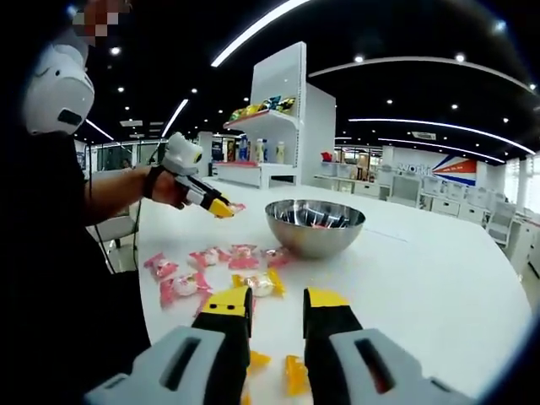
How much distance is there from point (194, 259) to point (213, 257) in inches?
1.88

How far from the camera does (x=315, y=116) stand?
9.984ft

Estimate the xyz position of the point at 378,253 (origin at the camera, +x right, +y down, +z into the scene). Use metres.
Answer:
(0.227, 0.113, 0.346)

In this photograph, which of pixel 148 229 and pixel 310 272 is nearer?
pixel 310 272

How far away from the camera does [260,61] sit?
96.38 inches

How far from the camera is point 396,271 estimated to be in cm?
27.2

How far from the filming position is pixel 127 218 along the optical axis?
1326mm

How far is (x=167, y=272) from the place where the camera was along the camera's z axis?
9.17 inches

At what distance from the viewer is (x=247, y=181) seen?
126.2 cm

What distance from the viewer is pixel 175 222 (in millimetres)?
479

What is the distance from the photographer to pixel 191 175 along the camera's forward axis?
13.78 inches

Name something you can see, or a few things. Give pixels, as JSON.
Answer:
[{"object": "bowl", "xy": [315, 226]}]

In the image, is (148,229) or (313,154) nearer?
(148,229)

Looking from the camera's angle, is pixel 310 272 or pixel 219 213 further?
pixel 219 213

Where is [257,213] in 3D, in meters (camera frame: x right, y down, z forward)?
(-0.070, 0.037, 0.622)

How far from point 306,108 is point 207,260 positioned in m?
3.207

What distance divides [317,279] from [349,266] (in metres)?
0.080

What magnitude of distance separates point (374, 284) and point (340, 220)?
0.538 feet
